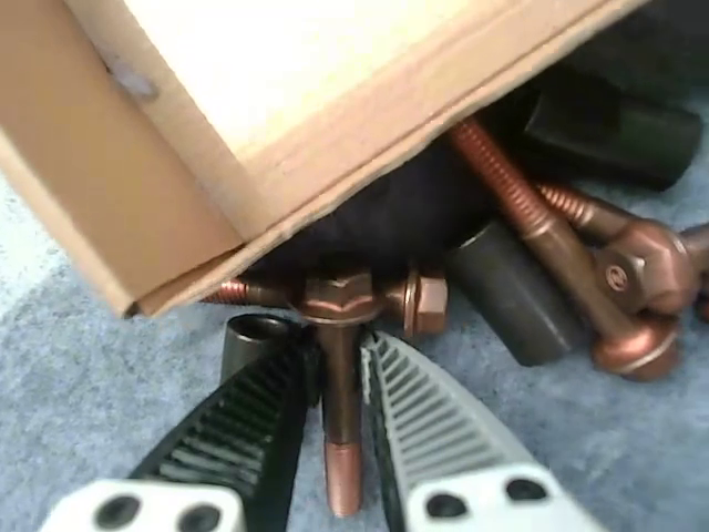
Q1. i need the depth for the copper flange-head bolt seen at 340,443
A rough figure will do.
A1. Its depth is about 13 centimetres.

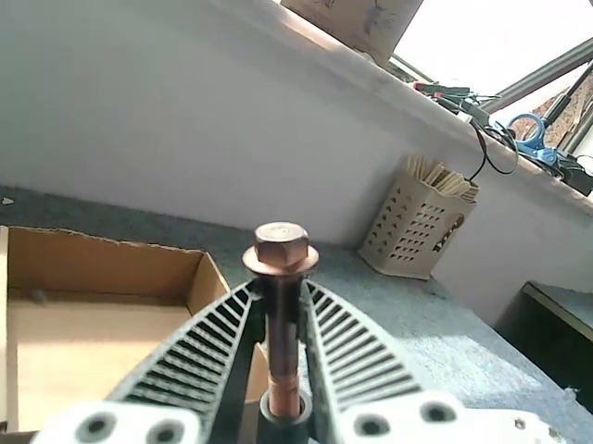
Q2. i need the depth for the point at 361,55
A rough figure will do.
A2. Its depth is about 48 centimetres.

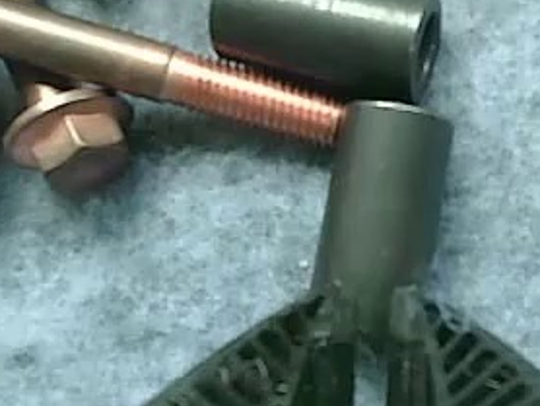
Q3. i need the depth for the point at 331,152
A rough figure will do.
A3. Its depth is about 15 centimetres.

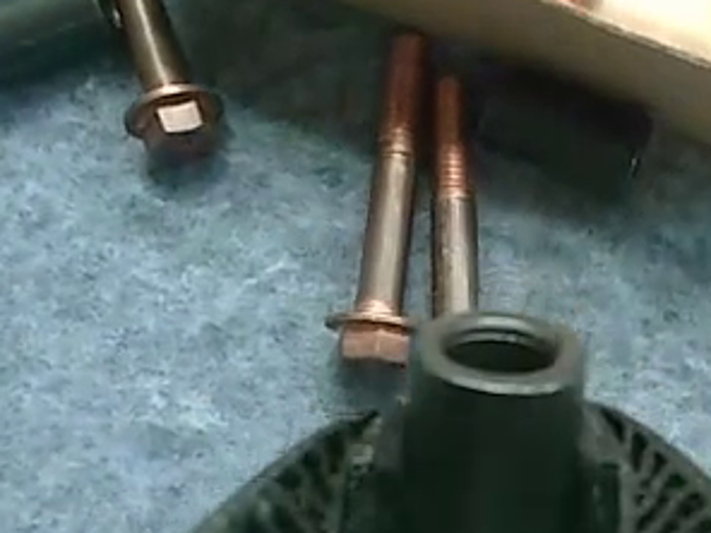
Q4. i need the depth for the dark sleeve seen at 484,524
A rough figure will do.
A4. Its depth is about 11 centimetres.

